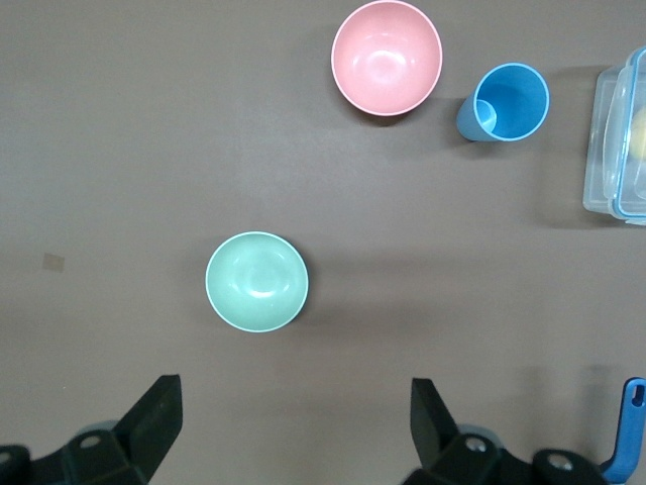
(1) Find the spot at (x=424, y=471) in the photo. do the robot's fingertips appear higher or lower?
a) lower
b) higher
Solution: b)
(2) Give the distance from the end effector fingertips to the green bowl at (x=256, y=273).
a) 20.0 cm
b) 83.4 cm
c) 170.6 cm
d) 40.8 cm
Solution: d)
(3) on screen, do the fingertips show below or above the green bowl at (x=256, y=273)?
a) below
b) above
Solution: a)
